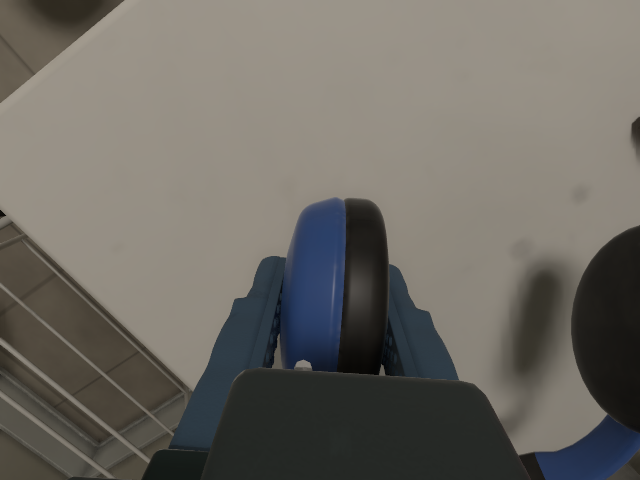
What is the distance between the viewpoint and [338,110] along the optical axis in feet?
0.654

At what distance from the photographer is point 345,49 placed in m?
0.189

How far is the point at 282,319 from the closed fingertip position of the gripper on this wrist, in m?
0.045

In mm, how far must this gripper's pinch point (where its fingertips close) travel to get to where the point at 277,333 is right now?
46

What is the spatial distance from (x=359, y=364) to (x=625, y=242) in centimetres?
12.1

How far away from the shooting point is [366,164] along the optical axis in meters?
0.210

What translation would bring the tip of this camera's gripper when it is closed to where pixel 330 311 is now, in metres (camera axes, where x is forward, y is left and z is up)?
(-0.056, 0.001, -0.004)

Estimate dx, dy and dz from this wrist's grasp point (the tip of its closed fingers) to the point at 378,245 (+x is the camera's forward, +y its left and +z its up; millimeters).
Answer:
(-50, -13, 15)

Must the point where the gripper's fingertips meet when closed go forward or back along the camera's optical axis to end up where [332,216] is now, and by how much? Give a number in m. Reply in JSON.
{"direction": "back", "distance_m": 0.044}

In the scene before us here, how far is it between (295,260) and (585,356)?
0.458 feet

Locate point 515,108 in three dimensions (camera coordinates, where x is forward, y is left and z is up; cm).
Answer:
(20.6, -10.2, 6.8)

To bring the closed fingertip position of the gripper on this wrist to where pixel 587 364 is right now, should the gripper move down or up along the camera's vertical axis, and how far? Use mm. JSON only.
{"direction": "down", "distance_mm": 37}

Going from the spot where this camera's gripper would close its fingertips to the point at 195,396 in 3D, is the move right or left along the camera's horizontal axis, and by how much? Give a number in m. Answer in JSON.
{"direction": "left", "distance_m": 0.031}

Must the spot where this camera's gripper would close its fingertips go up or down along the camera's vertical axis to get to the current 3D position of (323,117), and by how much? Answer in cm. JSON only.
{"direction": "up", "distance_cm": 7.8}

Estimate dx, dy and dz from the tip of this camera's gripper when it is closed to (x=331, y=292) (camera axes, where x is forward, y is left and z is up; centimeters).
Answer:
(-5.6, 0.1, 0.1)

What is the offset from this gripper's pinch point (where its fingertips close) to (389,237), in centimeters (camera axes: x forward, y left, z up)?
(5.9, -3.6, 1.8)

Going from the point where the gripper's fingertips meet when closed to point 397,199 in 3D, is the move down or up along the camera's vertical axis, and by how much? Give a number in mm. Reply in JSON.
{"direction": "up", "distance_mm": 39}

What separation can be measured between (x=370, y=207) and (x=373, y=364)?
4.9 centimetres

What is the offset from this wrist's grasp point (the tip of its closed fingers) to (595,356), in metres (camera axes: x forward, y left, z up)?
(-0.003, -0.111, -0.033)

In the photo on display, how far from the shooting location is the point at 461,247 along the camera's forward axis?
0.233m
